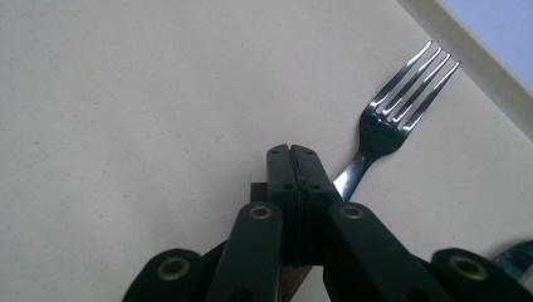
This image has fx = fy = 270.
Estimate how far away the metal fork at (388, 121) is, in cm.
13.2
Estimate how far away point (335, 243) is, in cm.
6.6
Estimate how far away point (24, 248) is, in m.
0.089
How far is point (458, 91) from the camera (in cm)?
14.9
